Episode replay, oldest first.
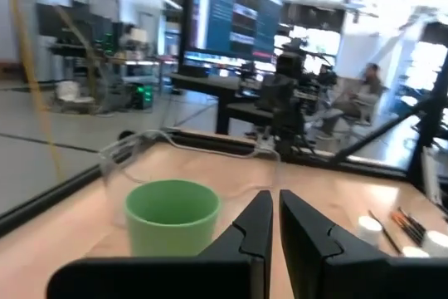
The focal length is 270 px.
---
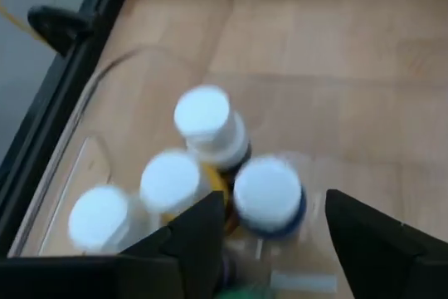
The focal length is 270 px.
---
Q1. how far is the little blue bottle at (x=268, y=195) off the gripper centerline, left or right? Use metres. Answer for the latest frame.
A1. 0.003 meters to the left

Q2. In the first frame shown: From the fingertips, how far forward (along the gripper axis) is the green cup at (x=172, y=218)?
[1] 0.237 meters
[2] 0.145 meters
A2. 2

